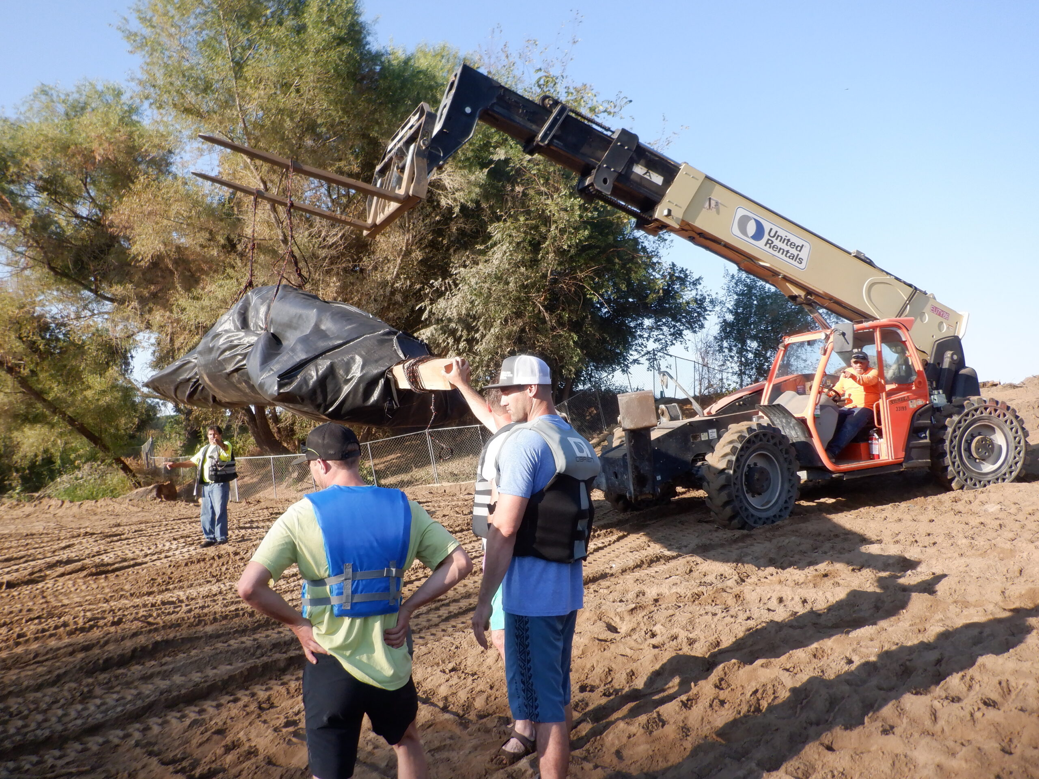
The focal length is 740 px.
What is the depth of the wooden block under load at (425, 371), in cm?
427.3
